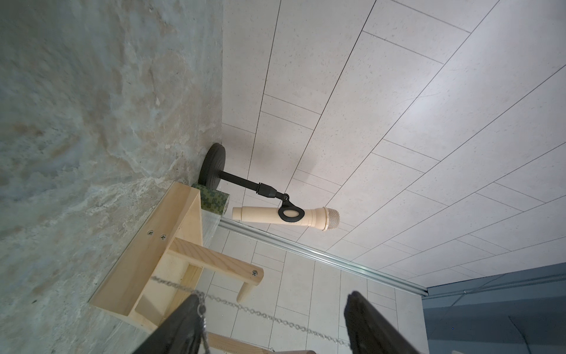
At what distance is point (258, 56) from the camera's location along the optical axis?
1.138 feet

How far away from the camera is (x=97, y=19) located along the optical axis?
0.372ft

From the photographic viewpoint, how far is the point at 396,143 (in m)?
0.405

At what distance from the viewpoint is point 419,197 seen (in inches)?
19.52

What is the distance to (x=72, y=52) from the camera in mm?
107

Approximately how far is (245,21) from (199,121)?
171 millimetres

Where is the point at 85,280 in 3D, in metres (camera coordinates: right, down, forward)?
(-0.159, 0.074, 0.166)

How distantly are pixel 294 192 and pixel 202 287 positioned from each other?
1.430ft

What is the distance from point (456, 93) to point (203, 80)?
394mm

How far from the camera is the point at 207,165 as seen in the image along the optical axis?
359 mm

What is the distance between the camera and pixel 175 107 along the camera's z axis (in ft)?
0.713

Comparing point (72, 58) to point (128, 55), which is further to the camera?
point (128, 55)

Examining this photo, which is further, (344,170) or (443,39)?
(344,170)

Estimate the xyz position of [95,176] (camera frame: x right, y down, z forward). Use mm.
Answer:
(-130, -7, 144)

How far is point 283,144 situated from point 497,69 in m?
0.362

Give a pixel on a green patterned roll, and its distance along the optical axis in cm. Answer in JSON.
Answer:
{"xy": [214, 202], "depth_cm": 33.7}

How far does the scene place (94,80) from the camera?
0.401 ft

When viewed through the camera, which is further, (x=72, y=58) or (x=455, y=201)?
(x=455, y=201)
